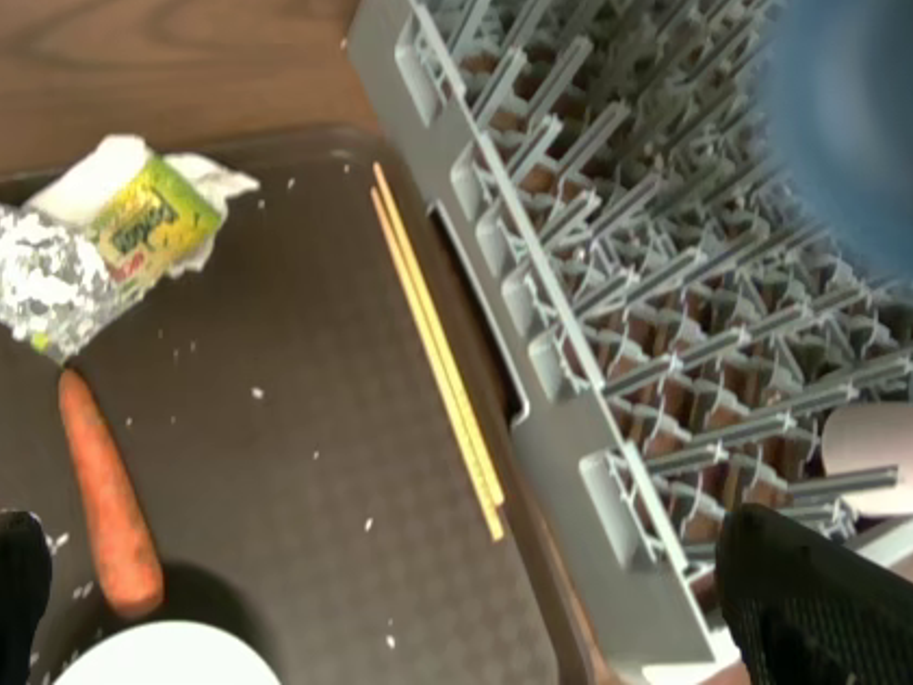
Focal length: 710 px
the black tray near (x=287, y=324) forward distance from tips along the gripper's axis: 315mm
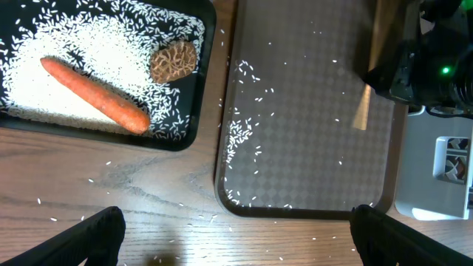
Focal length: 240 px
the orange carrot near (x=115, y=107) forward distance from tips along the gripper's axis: 187mm
